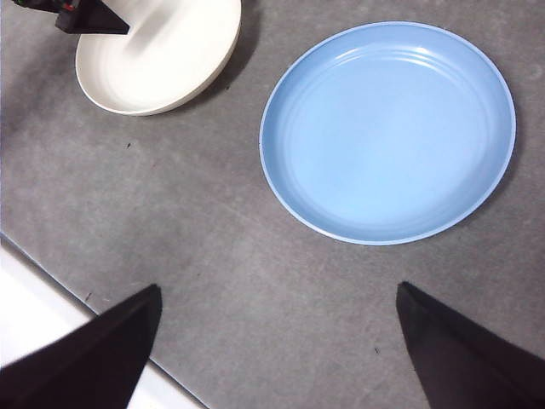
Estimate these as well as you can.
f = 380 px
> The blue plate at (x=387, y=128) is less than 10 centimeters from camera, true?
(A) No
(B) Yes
A
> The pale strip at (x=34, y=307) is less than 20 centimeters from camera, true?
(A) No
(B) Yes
A
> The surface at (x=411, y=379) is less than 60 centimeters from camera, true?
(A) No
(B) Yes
B
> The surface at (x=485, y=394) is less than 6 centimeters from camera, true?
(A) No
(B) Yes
A
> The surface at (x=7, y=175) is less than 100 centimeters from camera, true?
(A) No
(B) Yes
B
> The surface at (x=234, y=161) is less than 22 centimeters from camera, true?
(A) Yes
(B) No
B
